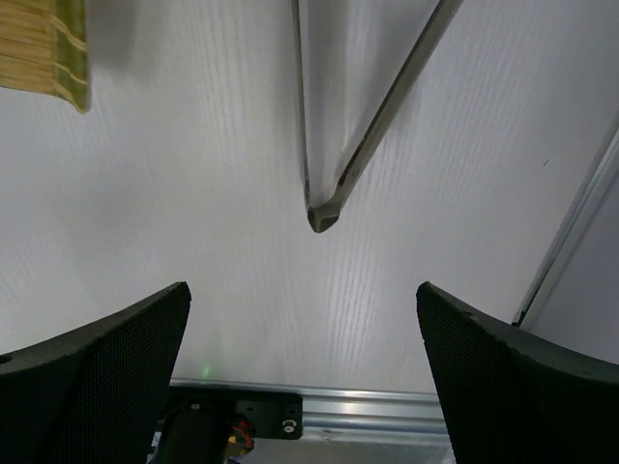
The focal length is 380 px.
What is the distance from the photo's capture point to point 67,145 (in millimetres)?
219

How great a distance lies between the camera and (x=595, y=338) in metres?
0.268

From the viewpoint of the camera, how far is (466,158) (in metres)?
0.214

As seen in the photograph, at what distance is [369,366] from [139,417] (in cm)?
25.8

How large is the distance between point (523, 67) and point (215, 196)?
182mm

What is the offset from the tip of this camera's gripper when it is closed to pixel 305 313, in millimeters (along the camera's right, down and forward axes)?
(0, 41, 147)

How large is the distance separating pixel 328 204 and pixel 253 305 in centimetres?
10.9

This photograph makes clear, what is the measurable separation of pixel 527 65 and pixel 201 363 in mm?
327

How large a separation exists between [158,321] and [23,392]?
55 millimetres

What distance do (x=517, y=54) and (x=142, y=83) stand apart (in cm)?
18.9

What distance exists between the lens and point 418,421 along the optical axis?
372 mm

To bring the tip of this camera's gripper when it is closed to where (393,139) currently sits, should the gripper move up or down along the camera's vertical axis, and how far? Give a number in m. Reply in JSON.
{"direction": "up", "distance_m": 0.073}

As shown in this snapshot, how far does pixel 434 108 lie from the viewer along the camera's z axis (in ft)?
0.651

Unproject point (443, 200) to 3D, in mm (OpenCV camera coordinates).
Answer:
(82, -21, 231)

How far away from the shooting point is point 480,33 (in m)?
0.177

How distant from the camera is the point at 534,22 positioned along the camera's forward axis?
0.567 feet

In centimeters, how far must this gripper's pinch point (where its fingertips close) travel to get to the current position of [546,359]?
9.1

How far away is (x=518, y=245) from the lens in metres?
0.248

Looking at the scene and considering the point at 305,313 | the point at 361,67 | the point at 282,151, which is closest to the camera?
the point at 361,67

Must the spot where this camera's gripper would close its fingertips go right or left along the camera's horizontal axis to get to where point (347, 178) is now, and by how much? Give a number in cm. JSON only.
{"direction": "right", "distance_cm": 2.6}

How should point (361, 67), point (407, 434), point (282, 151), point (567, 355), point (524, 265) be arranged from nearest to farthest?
1. point (567, 355)
2. point (361, 67)
3. point (282, 151)
4. point (524, 265)
5. point (407, 434)

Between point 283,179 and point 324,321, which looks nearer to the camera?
point 283,179

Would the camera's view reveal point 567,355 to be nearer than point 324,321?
Yes

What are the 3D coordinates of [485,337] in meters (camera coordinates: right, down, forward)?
(0.042, 0.025, 0.090)

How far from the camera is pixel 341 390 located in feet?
1.164

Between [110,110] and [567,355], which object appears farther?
[110,110]

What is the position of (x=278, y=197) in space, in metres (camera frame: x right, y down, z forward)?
(-0.019, -0.023, 0.235)
